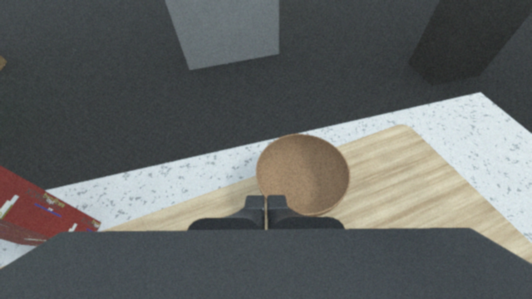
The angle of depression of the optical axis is 54 deg.
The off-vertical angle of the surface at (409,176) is 90 deg.
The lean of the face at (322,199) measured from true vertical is 55 deg.
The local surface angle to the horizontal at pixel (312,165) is 32 deg.
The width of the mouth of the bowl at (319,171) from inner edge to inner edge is 92 millimetres.
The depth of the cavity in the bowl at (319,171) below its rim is 33 millimetres.
